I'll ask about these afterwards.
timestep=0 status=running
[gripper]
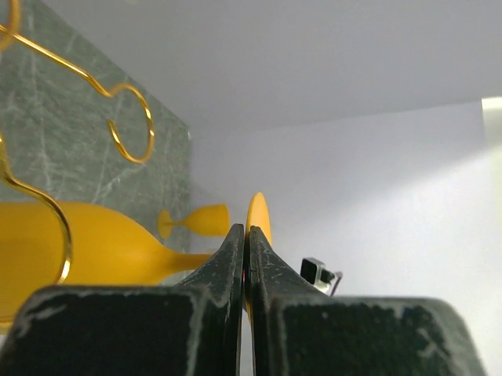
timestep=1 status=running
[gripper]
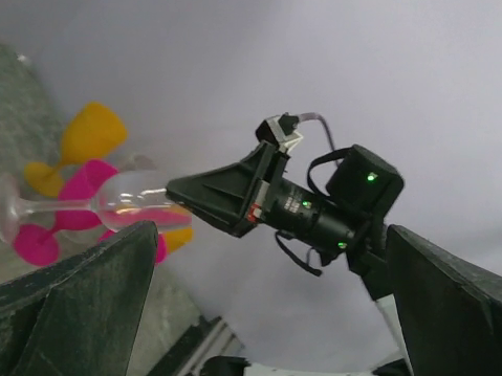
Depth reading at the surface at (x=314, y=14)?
Close to 764 millimeters.
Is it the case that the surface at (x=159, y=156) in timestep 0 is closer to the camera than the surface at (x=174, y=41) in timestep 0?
No
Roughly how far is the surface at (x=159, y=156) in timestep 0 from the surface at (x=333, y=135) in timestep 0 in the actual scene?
They're about 515 millimeters apart.
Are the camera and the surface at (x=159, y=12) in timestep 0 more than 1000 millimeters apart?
No
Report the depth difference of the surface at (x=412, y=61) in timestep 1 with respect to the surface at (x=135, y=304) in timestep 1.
By about 600 millimeters.
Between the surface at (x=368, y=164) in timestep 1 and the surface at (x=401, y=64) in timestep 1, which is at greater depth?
The surface at (x=401, y=64) in timestep 1.
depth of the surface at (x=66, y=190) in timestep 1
It's about 568 millimeters away.
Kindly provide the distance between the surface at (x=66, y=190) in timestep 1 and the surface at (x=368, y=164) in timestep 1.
Best guess: 400 millimeters.
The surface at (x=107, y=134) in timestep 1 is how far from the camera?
Its depth is about 675 millimeters.
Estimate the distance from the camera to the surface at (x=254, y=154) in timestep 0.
Approximately 986 millimeters.
